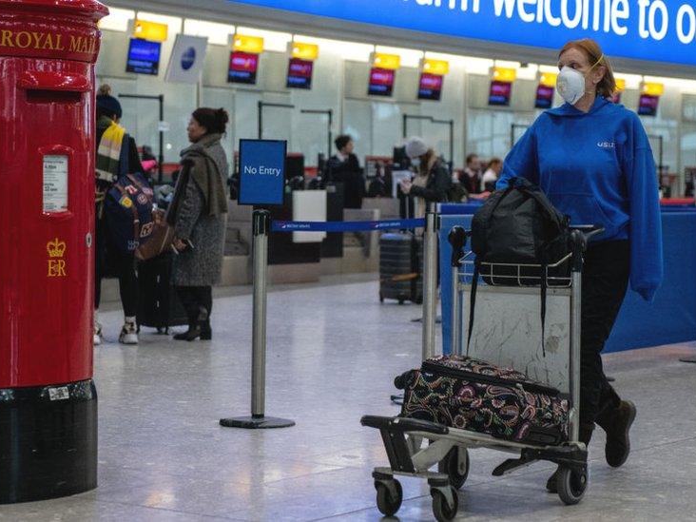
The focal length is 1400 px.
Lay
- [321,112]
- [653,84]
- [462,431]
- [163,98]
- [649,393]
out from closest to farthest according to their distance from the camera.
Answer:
[462,431] < [649,393] < [163,98] < [321,112] < [653,84]

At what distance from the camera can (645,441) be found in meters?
6.66

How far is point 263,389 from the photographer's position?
7079 millimetres

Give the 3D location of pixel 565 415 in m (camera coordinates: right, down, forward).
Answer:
(0.81, 0.58, 5.25)

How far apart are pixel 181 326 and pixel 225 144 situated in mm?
11636

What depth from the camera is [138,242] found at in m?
10.6

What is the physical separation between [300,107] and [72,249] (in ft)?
64.7

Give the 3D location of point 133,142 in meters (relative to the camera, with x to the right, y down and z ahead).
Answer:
(-1.62, -0.90, 10.64)

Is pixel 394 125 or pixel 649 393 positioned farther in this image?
pixel 394 125

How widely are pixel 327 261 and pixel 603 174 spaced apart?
13.7 m

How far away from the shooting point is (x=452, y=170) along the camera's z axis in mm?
25017

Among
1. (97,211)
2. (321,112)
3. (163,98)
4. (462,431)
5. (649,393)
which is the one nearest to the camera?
(462,431)

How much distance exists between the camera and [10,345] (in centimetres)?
522

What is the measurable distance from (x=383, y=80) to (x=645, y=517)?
69.6ft

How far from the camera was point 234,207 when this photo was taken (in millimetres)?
16840

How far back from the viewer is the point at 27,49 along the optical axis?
17.0 feet

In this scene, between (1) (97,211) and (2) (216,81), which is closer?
(1) (97,211)

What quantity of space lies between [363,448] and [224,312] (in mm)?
6963

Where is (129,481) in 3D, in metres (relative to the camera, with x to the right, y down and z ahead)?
(-0.87, 0.88, 5.64)

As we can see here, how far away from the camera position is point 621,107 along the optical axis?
5.71m

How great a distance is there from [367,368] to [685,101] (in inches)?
1002

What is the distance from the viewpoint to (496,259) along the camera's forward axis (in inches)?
211
